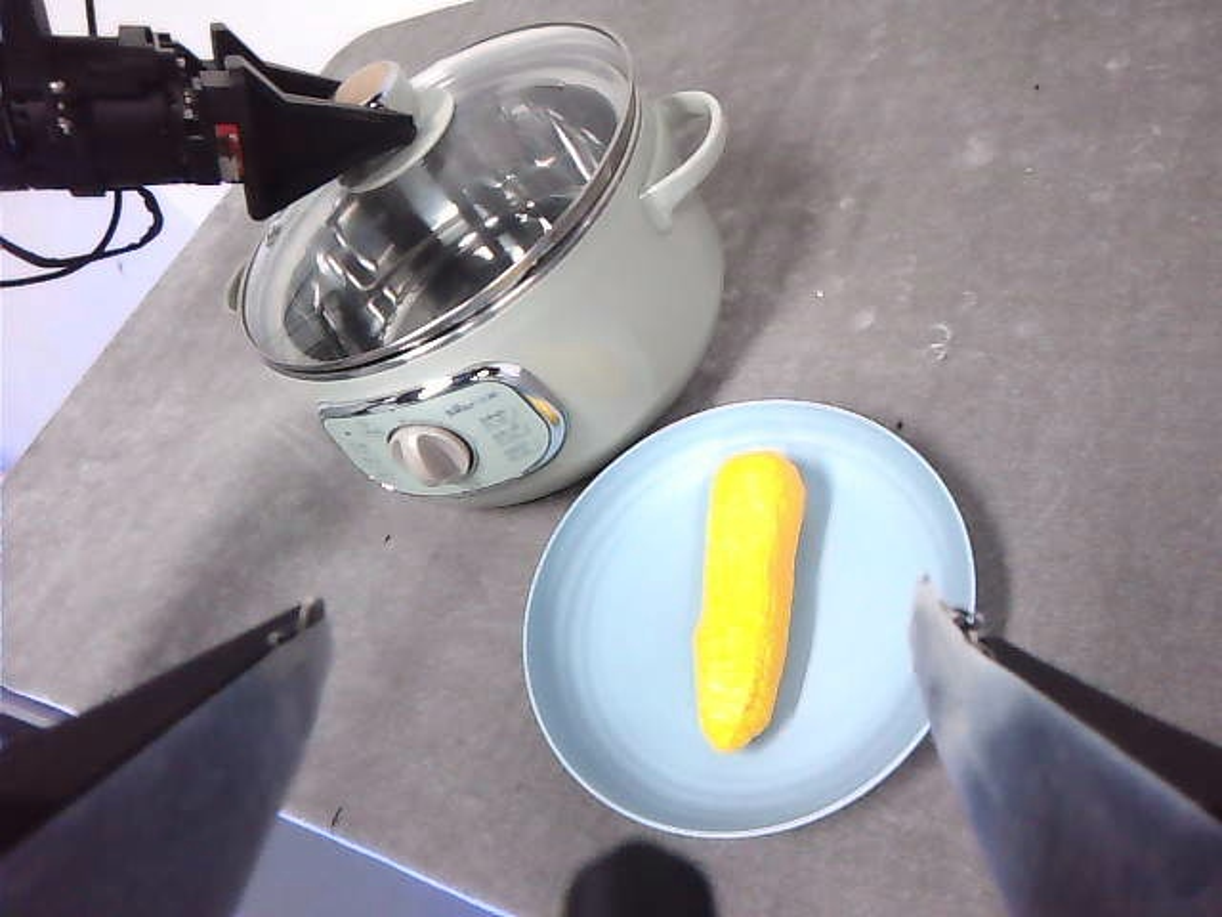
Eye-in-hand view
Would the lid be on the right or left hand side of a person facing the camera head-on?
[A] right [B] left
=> [A]
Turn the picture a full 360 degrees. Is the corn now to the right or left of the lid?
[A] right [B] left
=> [A]
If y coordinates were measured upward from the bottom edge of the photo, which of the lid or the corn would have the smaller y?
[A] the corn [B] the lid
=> [A]
